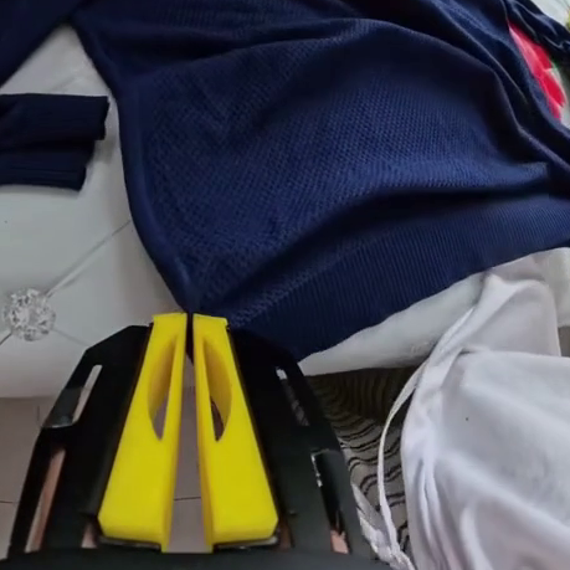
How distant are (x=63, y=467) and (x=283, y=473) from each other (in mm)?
48

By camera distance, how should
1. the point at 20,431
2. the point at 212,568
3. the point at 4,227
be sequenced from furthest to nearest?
1. the point at 20,431
2. the point at 4,227
3. the point at 212,568

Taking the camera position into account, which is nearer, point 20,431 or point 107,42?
point 107,42

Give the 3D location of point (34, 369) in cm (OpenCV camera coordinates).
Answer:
(-15.8, 5.3, 17.8)

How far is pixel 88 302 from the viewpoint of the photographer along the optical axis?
0.606 ft

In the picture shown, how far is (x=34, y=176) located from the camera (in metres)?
0.175

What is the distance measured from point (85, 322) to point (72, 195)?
3.18 inches

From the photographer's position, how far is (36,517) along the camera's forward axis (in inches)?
1.83

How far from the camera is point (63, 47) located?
0.618ft

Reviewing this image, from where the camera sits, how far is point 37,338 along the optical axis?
0.175m

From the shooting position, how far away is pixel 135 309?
0.634ft

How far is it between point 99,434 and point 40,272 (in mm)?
158

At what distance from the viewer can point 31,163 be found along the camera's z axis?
17.5 centimetres

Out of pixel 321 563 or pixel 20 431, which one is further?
pixel 20 431

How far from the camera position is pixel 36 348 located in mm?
175

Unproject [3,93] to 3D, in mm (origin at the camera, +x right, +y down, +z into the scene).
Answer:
(-190, -147, 174)

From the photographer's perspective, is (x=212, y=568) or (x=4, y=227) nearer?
(x=212, y=568)

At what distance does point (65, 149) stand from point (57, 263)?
75 millimetres

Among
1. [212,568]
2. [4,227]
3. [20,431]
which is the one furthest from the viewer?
[20,431]

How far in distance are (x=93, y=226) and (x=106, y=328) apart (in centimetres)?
6.4

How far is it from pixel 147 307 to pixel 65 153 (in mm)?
114

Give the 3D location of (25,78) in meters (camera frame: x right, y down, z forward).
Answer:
(-0.173, -0.156, 0.179)

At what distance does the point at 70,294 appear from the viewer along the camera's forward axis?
0.594ft
